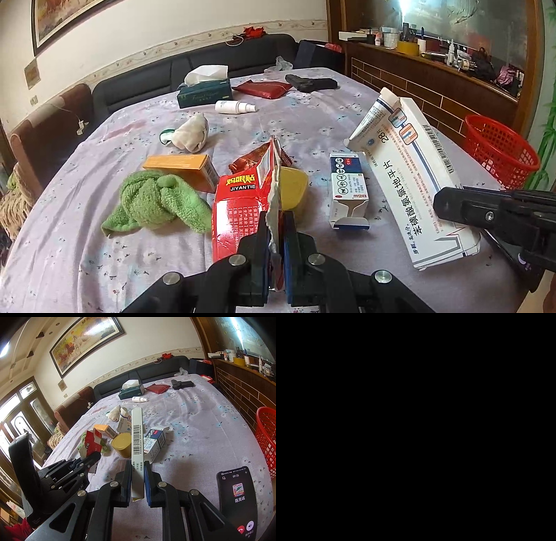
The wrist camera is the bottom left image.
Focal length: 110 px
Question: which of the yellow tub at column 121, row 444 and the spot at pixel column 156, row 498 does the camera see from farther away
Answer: yellow tub at column 121, row 444

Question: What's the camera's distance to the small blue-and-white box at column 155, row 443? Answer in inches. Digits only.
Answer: 8.5

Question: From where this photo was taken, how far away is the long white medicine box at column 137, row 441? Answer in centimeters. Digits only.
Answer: 12.1

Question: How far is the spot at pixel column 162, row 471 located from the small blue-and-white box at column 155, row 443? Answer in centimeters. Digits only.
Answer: 6.1

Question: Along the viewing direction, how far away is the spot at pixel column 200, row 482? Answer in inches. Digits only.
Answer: 5.7

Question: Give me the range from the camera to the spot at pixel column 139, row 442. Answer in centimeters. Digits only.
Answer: 12.0

